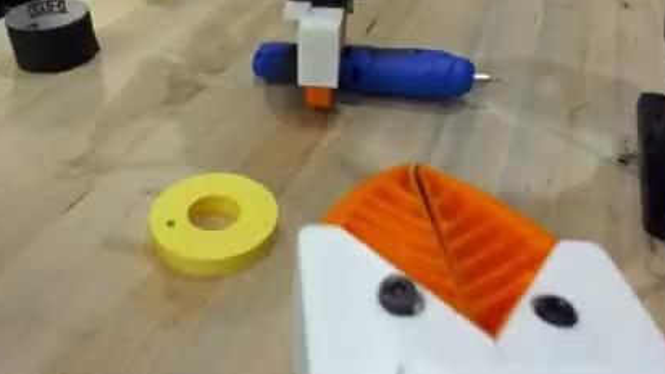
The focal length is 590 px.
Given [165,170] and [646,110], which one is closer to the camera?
[165,170]

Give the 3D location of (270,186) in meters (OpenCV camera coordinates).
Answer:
(-0.048, -0.001, 0.453)

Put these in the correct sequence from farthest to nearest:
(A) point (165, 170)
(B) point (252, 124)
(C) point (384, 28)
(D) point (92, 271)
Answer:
(C) point (384, 28) > (B) point (252, 124) > (A) point (165, 170) > (D) point (92, 271)

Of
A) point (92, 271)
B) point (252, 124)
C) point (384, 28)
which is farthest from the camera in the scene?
point (384, 28)

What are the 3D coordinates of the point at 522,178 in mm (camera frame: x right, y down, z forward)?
(147, -8, 478)

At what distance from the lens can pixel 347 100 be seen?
55.7 cm

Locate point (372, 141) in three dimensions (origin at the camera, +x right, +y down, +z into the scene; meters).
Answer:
(0.033, -0.040, 0.508)

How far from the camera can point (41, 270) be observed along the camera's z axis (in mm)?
374

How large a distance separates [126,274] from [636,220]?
358 millimetres

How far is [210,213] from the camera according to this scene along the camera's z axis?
421mm

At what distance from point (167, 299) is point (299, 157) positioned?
0.17 m

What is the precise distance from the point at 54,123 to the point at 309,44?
0.792 ft

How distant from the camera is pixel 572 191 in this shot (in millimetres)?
468

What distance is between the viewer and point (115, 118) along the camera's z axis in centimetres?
51.8

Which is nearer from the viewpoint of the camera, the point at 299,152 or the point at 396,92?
the point at 299,152

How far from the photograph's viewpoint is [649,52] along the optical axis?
0.66 metres

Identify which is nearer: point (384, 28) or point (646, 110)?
point (646, 110)

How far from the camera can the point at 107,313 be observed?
0.35m

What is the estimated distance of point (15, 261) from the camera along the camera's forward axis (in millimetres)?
379

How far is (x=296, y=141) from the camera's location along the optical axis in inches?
19.82

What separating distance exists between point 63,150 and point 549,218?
1.269 ft

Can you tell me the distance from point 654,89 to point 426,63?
23.3cm

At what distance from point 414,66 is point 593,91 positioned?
185 millimetres
